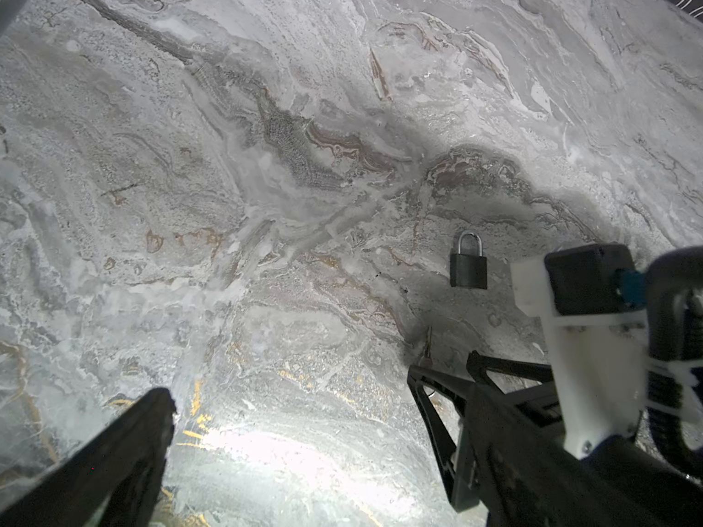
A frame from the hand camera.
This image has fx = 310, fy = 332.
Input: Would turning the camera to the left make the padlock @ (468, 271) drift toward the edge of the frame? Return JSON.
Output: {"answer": "yes"}
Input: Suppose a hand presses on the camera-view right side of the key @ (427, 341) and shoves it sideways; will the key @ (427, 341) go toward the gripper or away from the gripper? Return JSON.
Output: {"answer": "toward the gripper"}
